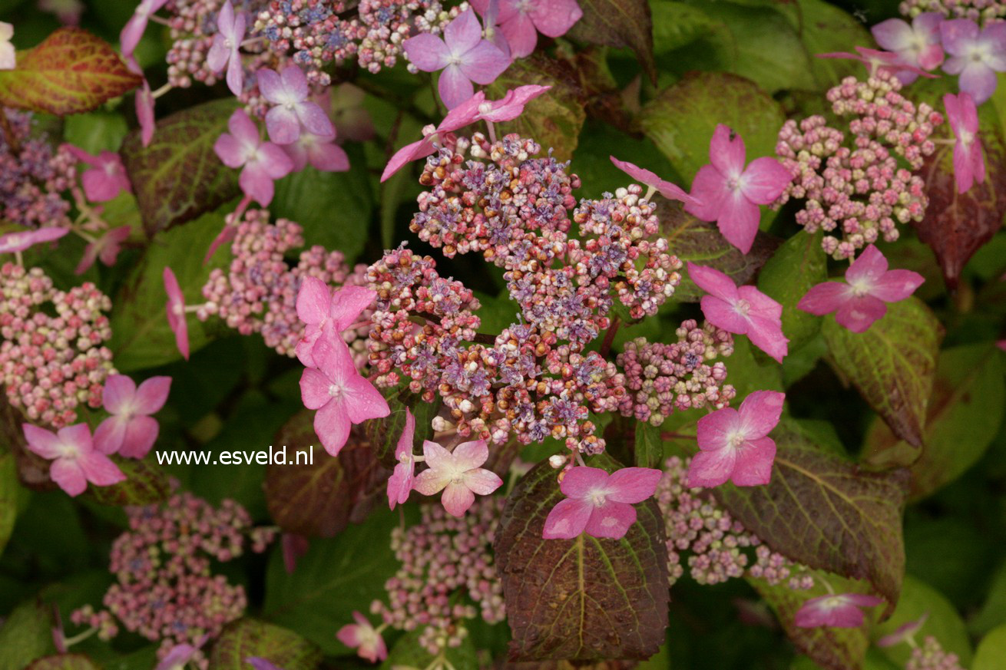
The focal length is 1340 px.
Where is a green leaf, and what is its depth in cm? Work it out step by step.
Location: (580, 580)
Endpoints: (505, 508), (656, 651)
Span in the image = √((656 - 505)² + (651 - 508)²) = 208 px
Physical span ≈ 5.1 cm
Depth = focal length × physical span / span in the image = 1340 × 5.1 / 208 = 32.9 cm
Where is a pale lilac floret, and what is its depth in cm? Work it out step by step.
Location: (736, 188)
Endpoints: (734, 245), (736, 133)
Span in the image = √((736 - 734)² + (245 - 133)²) = 112 px
Physical span ≈ 2.9 cm
Depth = focal length × physical span / span in the image = 1340 × 2.9 / 112 = 34.7 cm
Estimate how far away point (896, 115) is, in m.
0.36
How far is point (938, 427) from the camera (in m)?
0.47
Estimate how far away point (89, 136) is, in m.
0.45
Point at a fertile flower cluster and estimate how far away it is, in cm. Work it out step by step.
Location: (175, 572)
Endpoints: (104, 639), (243, 508)
Span in the image = √((243 - 104)² + (639 - 508)²) = 191 px
Physical span ≈ 6.3 cm
Depth = focal length × physical span / span in the image = 1340 × 6.3 / 191 = 44.2 cm
